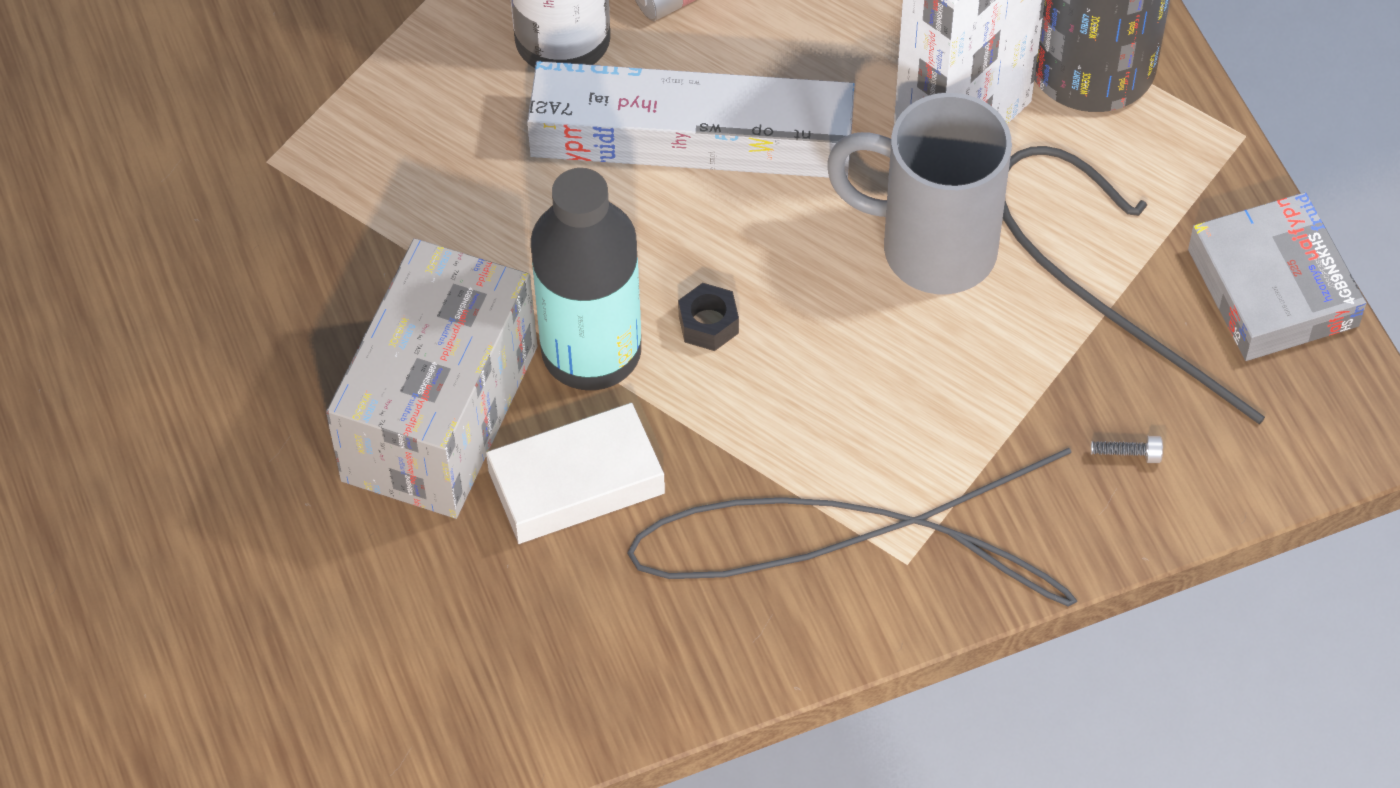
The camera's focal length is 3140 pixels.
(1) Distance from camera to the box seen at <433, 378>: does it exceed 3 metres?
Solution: nope
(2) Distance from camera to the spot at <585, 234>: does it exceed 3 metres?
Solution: nope
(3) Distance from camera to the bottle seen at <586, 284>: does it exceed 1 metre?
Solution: yep
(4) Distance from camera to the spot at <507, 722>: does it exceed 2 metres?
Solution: nope
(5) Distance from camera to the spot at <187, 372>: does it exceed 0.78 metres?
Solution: yep
